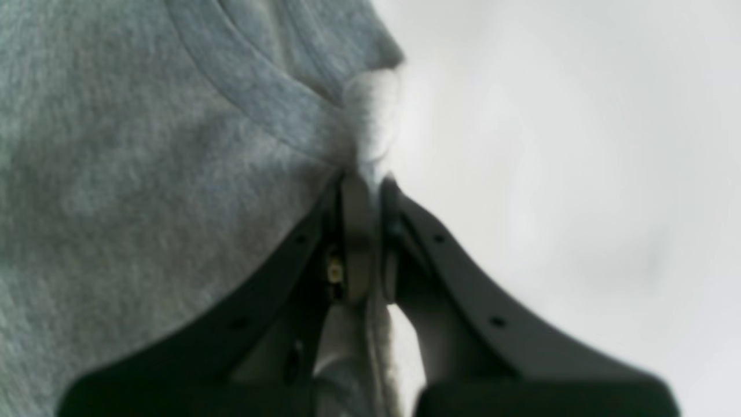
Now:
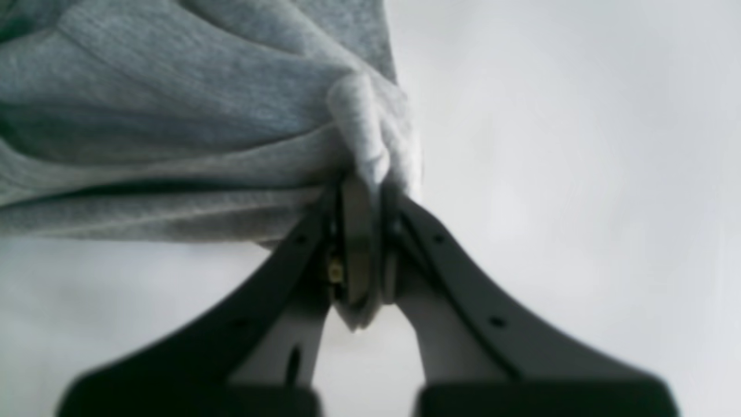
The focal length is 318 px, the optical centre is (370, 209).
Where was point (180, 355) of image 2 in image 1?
on the gripper
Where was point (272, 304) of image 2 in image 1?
on the gripper
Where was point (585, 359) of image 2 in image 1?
on the gripper
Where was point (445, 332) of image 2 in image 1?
on the gripper
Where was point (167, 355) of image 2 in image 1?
on the gripper
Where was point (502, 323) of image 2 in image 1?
on the gripper
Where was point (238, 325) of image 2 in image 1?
on the gripper
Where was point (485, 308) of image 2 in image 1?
on the gripper
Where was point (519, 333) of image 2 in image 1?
on the gripper
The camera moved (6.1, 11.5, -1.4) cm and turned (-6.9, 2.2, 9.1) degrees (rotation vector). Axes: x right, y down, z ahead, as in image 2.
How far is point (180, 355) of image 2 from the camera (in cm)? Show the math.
In image 1: it moves with the camera, so can't triangulate
Depth ≈ 5.1 cm
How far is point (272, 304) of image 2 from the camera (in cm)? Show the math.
In image 1: it moves with the camera, so can't triangulate
Depth ≈ 6.4 cm
